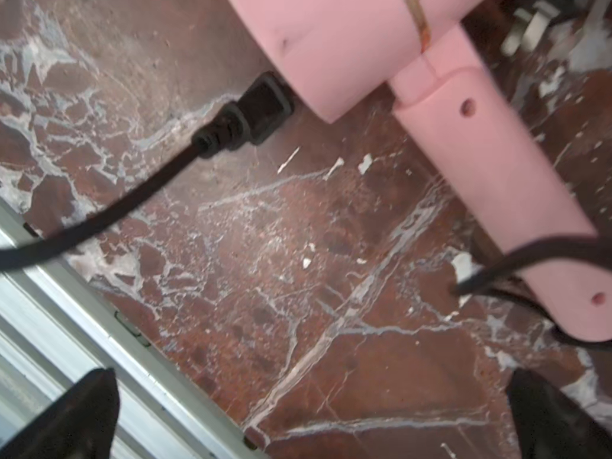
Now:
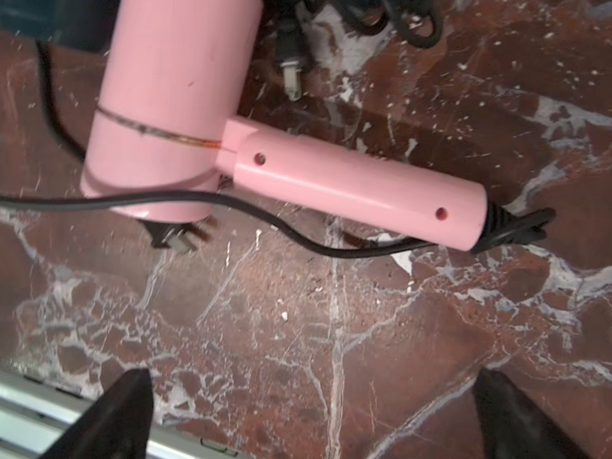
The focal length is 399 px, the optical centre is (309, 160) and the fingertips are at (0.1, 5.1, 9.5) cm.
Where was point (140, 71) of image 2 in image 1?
out of view
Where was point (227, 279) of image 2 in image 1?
[268, 186]
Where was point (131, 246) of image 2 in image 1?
[172, 67]
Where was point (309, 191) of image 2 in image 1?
[480, 181]
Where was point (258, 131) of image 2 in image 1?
[480, 70]
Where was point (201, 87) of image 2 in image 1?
out of view
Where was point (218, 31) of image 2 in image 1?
out of view
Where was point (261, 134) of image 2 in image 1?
[481, 76]
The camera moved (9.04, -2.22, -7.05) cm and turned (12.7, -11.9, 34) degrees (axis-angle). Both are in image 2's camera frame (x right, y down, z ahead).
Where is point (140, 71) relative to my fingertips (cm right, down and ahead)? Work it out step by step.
In image 1: out of view, so can't triangulate
Estimated depth: about 17.8 cm
Right of the camera: about -7.5 cm
Down from the camera: about -3.7 cm
Offset = (right, down, depth) - fingertips = (-7.5, -3.7, 17.8) - (0.1, 5.1, 9.5) = (-7.6, -8.8, 8.3) cm
Would closing now pinch that exact spot? no
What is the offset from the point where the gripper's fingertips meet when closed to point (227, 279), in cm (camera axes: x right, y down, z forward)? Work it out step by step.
In image 1: (268, 186)
Lens distortion: small
Corrected for the turn = (268, 186) rotated by (-12.7, 11.9, -34) degrees = (396, 268)
Shift in x = 396 - 227 = 169 px
Pixels from centre = 396 - 309 = 87 px
Depth = (focal length * move right - pixels from centre * move ahead) / shift = (399 * 9.04 - 87 * (-7.05)) / 169 = (3606.96 - (-613.35)) / 169 = 4220.31 / 169 = 25.0 cm
Right of the camera: about -5.1 cm
Down from the camera: about 7.0 cm
Offset = (right, down, depth) - fingertips = (-5.1, 7.0, 25.0) - (0.1, 5.1, 9.5) = (-5.2, 1.9, 15.5) cm
Would closing now pinch that exact spot? no
